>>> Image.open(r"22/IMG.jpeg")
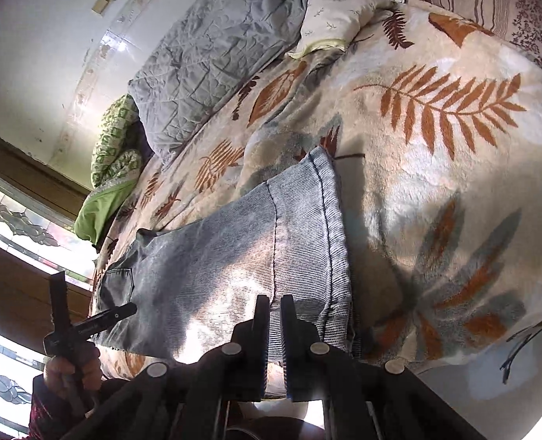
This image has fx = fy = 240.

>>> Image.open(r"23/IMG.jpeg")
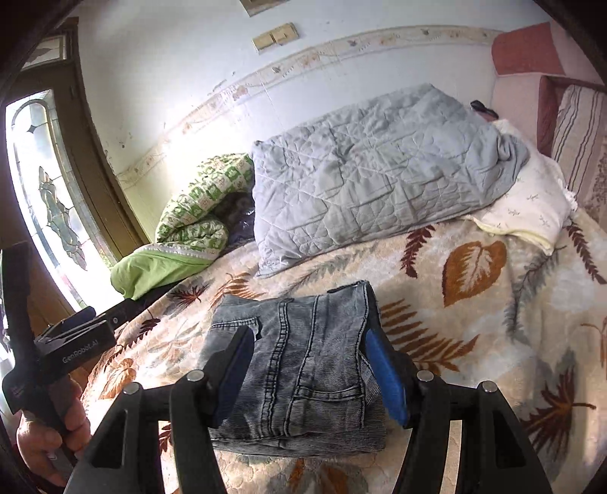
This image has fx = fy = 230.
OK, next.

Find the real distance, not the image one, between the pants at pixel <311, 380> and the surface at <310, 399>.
About 2.3 centimeters.
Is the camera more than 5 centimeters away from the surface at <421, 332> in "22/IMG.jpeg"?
Yep.
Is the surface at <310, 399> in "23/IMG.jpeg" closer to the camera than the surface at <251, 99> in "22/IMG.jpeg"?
Yep.
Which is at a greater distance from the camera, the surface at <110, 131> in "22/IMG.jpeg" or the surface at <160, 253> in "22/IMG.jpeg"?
The surface at <110, 131> in "22/IMG.jpeg".
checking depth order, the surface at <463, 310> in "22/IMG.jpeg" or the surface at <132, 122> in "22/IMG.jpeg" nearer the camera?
The surface at <463, 310> in "22/IMG.jpeg".
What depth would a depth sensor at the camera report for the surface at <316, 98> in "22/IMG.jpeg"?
About 29.7 centimeters.
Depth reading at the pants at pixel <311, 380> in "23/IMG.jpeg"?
About 21.2 centimeters.
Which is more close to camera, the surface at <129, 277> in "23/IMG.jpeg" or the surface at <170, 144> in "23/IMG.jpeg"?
The surface at <129, 277> in "23/IMG.jpeg".
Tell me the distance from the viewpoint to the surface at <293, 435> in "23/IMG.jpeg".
About 16.9 centimeters.
